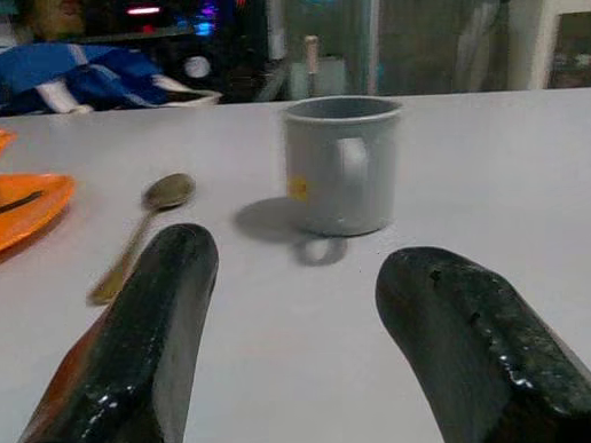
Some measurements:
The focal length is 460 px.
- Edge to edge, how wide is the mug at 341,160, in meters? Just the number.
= 0.07
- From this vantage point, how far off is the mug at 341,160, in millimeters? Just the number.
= 281
